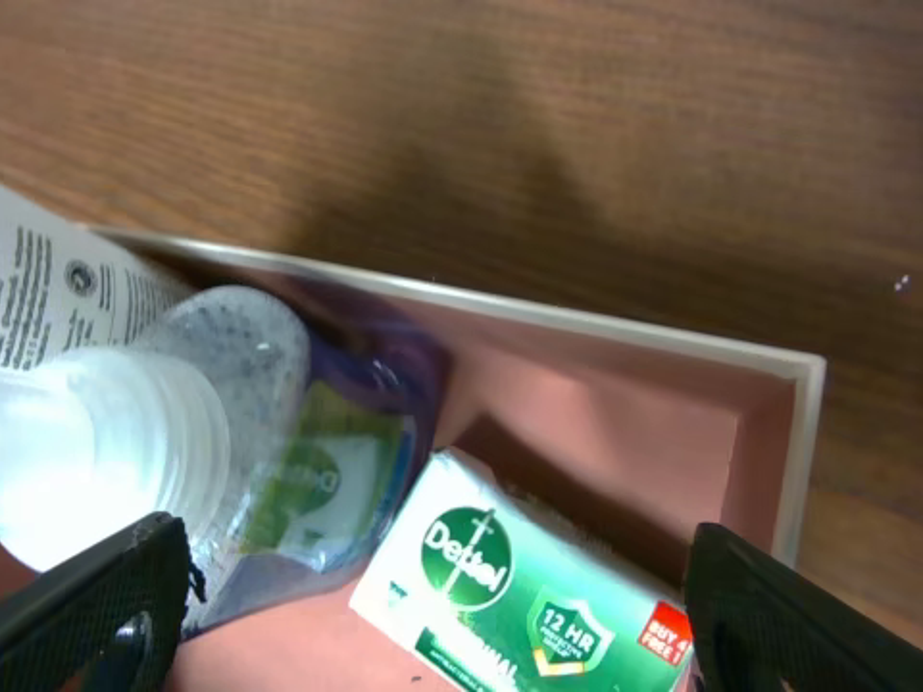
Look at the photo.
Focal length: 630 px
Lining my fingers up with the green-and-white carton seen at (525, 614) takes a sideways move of 0.026 m right.
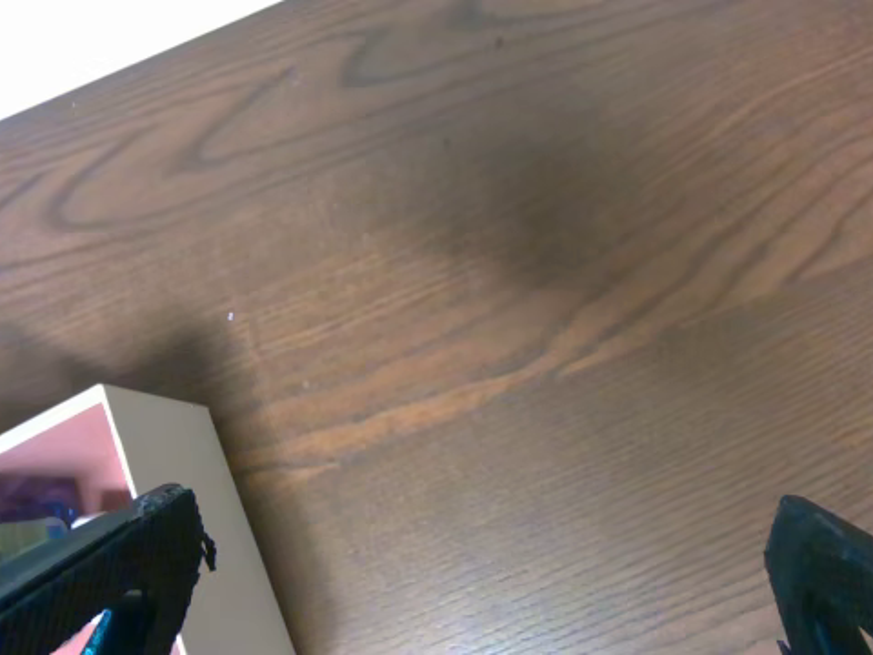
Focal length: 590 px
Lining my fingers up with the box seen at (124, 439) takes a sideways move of 0.169 m left.
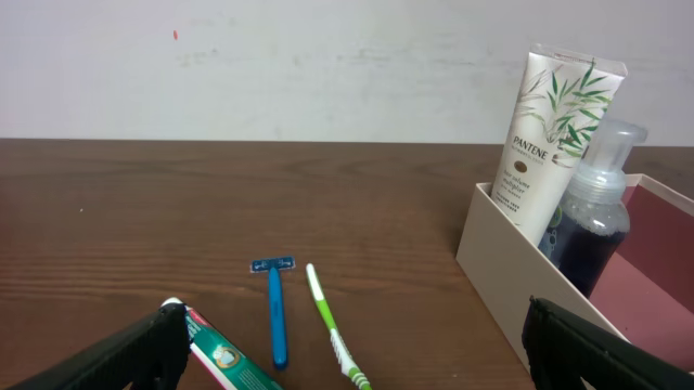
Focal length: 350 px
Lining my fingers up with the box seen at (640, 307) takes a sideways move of 0.269 m right.
